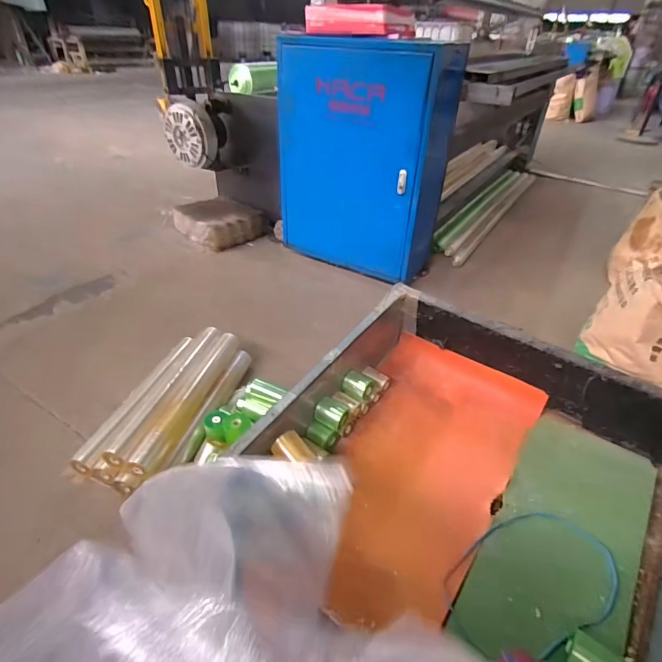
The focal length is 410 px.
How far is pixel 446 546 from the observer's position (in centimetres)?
87.9

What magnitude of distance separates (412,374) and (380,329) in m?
0.193

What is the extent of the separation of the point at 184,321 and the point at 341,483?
3.879 ft

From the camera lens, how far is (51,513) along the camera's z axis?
104.1 cm

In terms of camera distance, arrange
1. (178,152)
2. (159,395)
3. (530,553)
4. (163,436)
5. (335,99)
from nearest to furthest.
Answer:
(530,553) → (163,436) → (159,395) → (335,99) → (178,152)

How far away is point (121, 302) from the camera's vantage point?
5.567ft

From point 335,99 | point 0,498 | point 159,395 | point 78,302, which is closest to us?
point 159,395

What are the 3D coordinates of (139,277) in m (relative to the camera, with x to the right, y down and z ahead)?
(-0.872, -0.242, 1.859)

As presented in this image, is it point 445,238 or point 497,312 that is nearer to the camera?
point 497,312

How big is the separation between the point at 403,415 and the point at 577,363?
43.5cm

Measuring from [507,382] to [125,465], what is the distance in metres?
1.000

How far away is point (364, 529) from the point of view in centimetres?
89.4

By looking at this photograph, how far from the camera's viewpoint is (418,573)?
2.799 ft

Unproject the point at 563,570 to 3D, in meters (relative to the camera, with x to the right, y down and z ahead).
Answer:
(0.456, 0.468, 0.800)

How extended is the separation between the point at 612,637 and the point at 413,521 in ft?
1.280

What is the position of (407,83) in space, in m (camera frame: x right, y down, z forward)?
(0.255, -0.821, 1.353)

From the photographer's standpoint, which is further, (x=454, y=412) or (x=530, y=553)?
(x=454, y=412)

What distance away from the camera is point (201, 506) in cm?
61.9

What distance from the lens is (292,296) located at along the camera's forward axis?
1907 millimetres

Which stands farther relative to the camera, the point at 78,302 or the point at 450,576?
the point at 78,302

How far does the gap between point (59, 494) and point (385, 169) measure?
1.467m

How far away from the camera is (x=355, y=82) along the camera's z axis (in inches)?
57.20

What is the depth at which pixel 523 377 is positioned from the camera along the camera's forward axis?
1081mm
